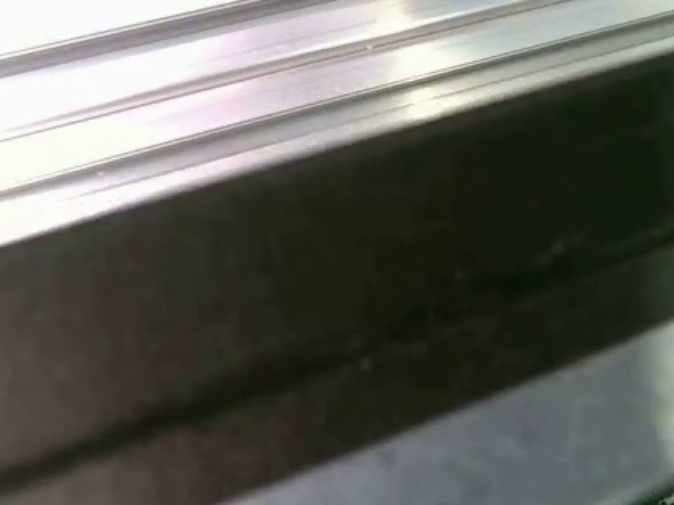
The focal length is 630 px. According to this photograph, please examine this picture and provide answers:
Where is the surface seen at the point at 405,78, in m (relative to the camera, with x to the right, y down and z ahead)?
(0.023, -0.058, 0.207)

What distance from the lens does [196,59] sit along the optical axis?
0.200 meters

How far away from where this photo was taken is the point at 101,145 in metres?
0.194

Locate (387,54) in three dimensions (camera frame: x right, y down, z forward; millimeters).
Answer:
(17, -66, 207)

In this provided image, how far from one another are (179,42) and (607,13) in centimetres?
14.9

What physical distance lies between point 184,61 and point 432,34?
8.2 cm

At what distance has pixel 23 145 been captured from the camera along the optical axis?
0.192 meters

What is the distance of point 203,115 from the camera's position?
0.652ft

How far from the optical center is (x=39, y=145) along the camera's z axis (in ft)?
0.631

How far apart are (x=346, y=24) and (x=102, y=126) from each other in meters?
0.084

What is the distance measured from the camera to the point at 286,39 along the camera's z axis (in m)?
0.204

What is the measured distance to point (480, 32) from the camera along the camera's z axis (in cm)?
21.1

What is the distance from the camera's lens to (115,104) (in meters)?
0.195

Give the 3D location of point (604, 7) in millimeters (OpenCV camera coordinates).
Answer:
(96, -88, 217)

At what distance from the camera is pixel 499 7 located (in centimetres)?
21.3
